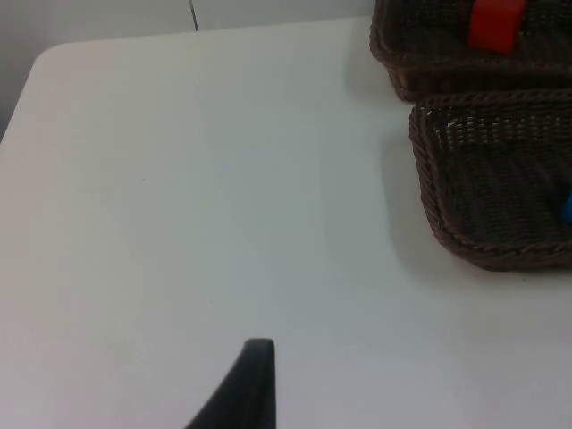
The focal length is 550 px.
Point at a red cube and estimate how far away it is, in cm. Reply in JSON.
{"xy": [493, 21], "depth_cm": 61.4}
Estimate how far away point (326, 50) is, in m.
0.70
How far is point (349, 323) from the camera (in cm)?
44.5
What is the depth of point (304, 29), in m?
0.73
